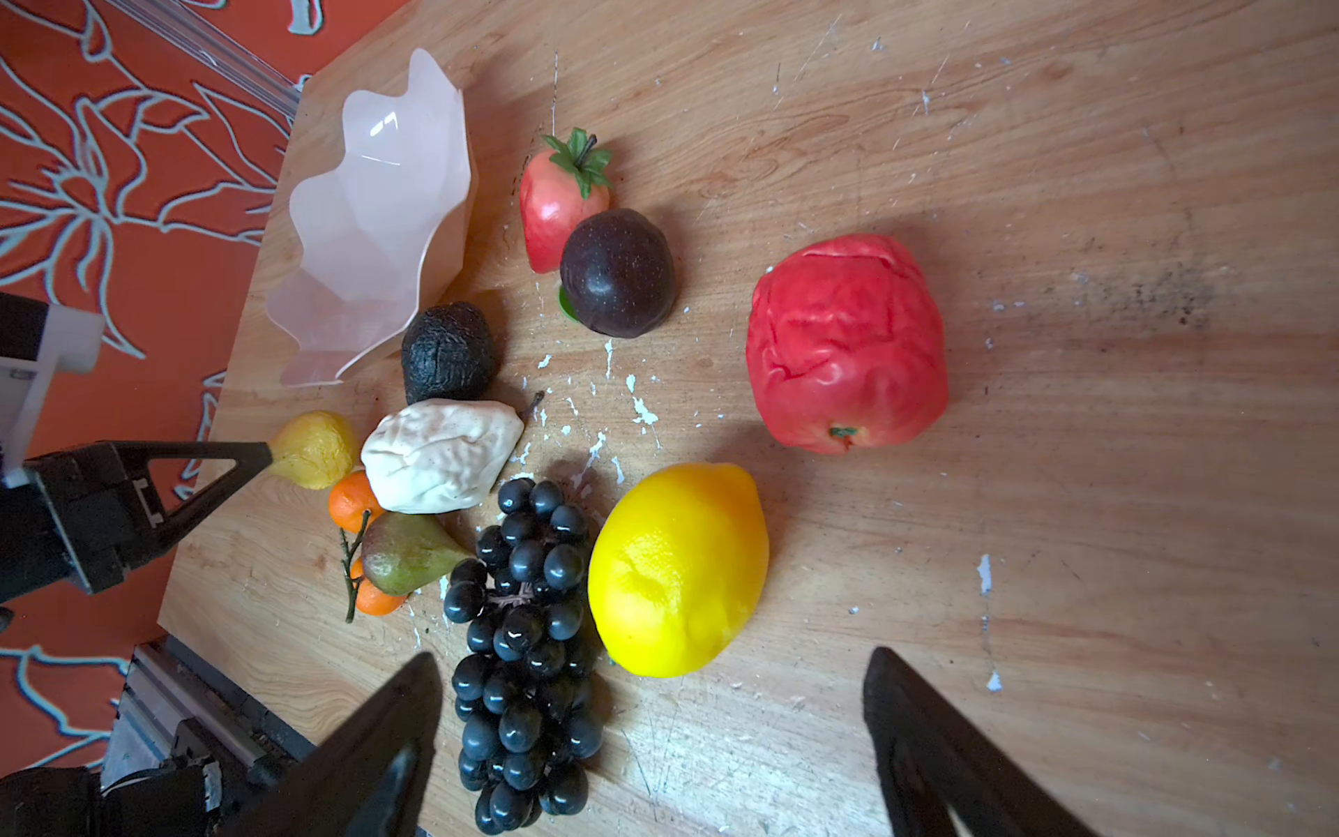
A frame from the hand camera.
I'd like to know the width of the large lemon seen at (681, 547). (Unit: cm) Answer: 7.0 cm.
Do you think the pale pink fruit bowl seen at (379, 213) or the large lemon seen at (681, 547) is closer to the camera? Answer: The large lemon.
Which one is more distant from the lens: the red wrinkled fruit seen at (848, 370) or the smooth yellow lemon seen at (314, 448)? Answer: The smooth yellow lemon.
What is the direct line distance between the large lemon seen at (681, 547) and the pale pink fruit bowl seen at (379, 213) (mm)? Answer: 458 mm.
